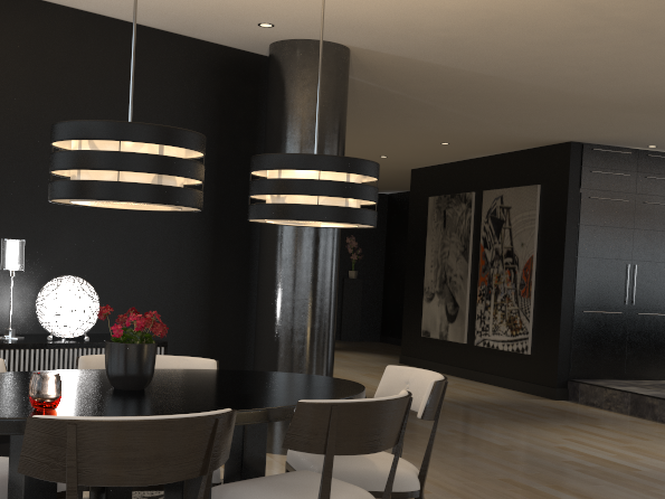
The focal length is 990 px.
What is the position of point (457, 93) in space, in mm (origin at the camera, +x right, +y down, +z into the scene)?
(1020, -1267, 8159)

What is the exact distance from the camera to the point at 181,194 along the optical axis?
3.33 meters

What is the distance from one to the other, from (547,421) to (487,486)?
10.2 feet

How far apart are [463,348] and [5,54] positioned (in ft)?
25.6

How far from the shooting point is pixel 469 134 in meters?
10.4

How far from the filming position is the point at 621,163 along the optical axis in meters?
10.7

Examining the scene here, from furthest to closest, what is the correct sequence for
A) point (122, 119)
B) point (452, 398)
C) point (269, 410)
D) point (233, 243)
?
1. point (452, 398)
2. point (233, 243)
3. point (122, 119)
4. point (269, 410)

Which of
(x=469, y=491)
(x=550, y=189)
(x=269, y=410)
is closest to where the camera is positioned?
(x=269, y=410)

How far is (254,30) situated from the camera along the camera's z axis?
20.9 ft

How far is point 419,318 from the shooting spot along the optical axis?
13.4m

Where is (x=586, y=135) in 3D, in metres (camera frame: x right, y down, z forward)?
(2.56, -1.14, 10.10)

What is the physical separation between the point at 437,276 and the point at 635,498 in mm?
7333

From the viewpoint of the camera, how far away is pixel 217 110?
6784 millimetres

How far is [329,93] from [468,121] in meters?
3.27

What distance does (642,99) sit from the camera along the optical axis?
315 inches

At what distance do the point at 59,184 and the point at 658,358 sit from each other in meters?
8.96

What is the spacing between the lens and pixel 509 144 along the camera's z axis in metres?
11.0

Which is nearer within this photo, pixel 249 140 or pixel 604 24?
pixel 604 24

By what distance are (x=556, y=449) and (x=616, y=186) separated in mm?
4246

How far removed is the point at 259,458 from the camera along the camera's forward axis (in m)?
3.86

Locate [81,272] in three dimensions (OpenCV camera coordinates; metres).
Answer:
(-1.55, 0.14, 6.06)

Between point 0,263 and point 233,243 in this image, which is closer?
point 0,263
